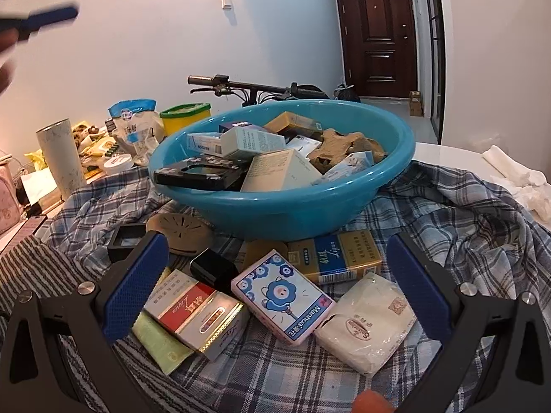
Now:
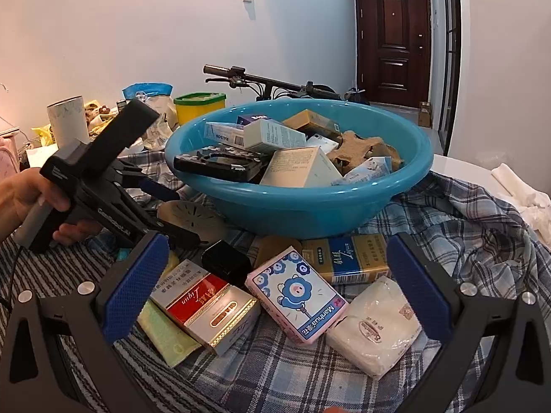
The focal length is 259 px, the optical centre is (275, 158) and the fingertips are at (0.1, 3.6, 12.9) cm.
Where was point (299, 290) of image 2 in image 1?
[283, 292]
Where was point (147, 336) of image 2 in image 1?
[142, 346]
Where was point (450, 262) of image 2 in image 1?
[441, 252]
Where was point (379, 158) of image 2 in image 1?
[359, 153]
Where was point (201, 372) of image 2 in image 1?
[194, 377]
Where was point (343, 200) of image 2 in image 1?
[323, 199]
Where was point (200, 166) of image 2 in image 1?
[178, 179]
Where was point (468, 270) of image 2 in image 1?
[462, 259]
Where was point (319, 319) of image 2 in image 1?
[305, 320]
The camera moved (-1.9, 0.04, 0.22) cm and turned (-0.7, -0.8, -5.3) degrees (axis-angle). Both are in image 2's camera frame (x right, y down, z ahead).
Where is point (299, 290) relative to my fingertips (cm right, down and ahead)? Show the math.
In image 1: (283, 292)
Lens distortion: too large to triangulate
Depth ≈ 17.9 cm
Right of the camera ≈ 1.8 cm
Down from the camera ≈ 10.1 cm
From the fingertips = (right, down, depth) - fingertips = (1.8, 10.1, 17.9) - (0.1, 3.6, 12.9) = (1.7, 6.5, 5.0) cm
Between the fingers? no
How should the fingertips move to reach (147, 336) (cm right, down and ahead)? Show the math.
In image 1: (142, 346)
Lens distortion: too large to triangulate
Depth ≈ 15.4 cm
Right of the camera ≈ -10.4 cm
Down from the camera ≈ 14.6 cm
From the fingertips = (right, down, depth) - fingertips = (-10.4, 14.6, 15.4) - (0.1, 3.6, 12.9) = (-10.5, 11.0, 2.5) cm
Between the fingers? no
